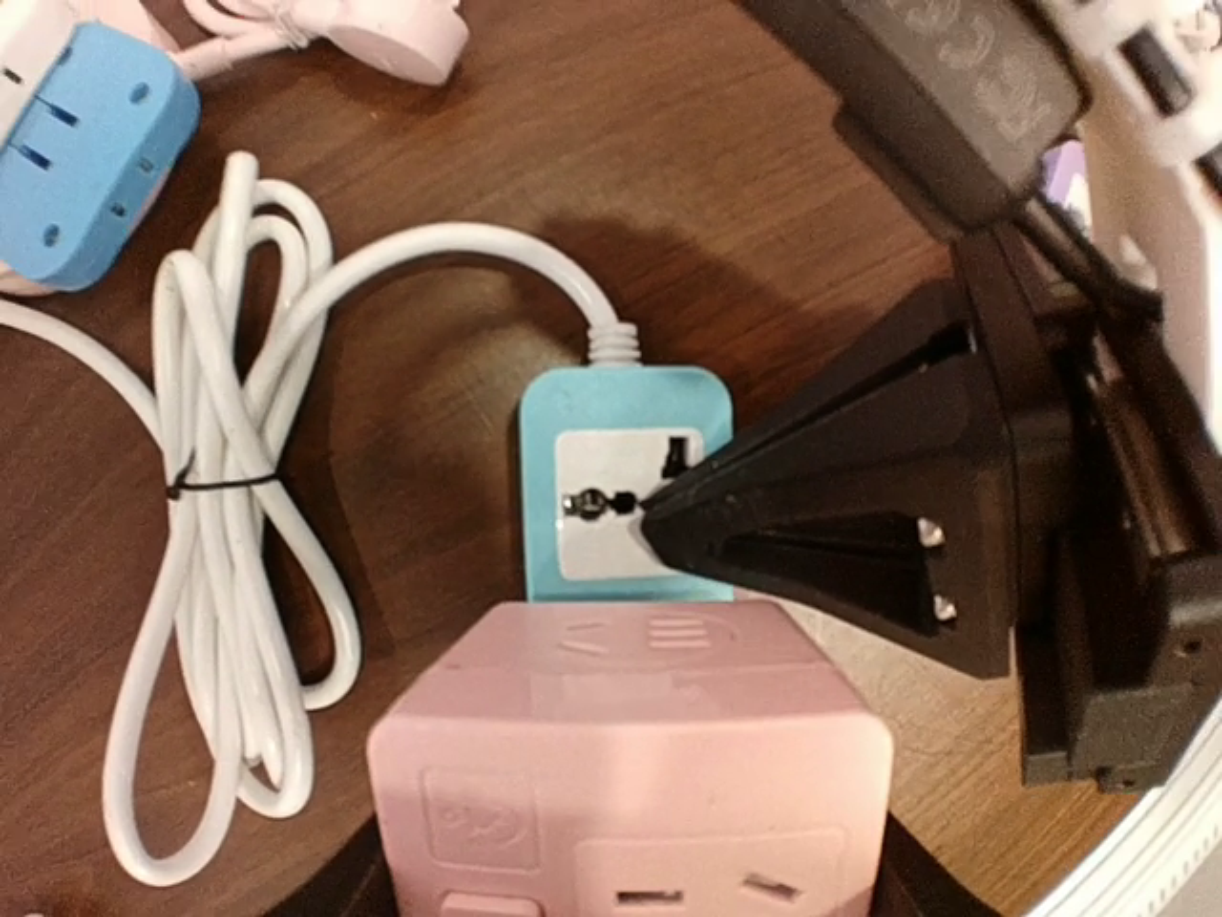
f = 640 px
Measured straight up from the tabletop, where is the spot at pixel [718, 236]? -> 0 cm
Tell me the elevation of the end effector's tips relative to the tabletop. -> 8 cm
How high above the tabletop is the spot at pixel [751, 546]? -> 5 cm
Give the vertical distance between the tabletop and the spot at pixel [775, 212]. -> 0 cm
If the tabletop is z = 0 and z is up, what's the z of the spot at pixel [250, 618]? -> 3 cm
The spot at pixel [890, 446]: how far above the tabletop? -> 9 cm
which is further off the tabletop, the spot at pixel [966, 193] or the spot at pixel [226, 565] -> The spot at pixel [966, 193]
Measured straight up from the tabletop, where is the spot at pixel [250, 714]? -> 3 cm
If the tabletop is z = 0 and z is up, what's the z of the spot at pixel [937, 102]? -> 13 cm
